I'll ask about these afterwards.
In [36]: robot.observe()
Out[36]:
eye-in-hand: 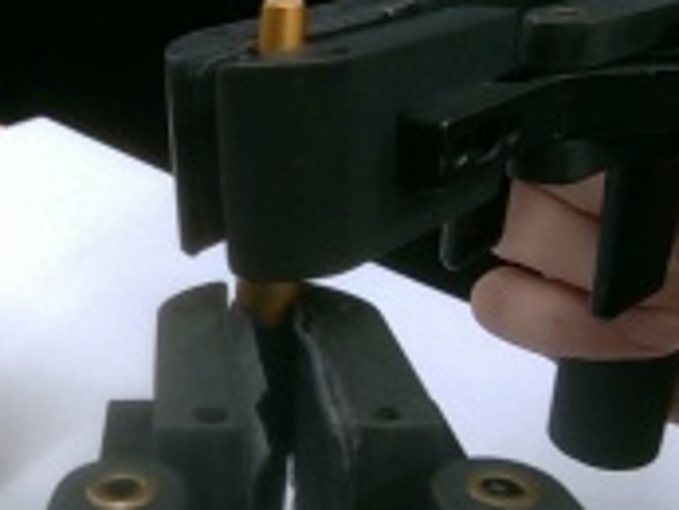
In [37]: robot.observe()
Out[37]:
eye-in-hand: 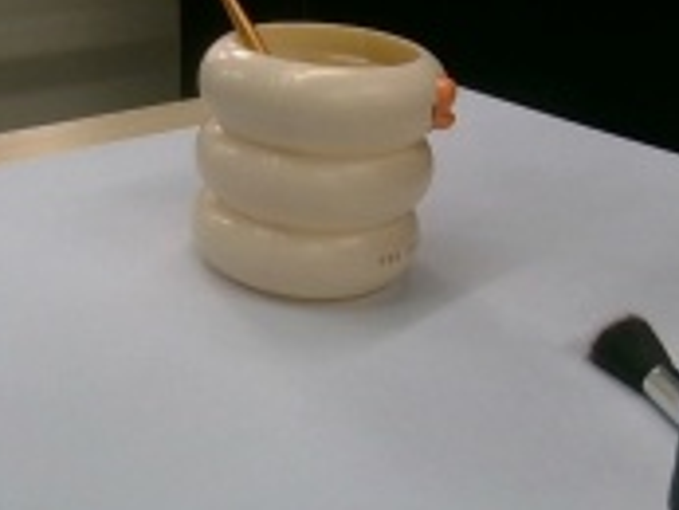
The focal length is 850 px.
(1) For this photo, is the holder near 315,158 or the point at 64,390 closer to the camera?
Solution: The point at 64,390
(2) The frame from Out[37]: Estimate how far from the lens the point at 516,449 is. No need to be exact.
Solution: About 0.30 m
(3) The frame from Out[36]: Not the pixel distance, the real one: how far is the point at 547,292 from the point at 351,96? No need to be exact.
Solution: About 0.11 m
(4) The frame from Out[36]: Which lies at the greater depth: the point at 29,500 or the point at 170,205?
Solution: The point at 170,205
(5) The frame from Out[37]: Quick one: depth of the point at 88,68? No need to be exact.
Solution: About 1.82 m
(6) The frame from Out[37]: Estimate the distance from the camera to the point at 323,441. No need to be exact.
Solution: About 0.28 m
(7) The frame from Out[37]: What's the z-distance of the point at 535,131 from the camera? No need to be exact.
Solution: About 0.63 m
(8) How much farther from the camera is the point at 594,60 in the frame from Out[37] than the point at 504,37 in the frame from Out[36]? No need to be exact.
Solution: 1.05 m
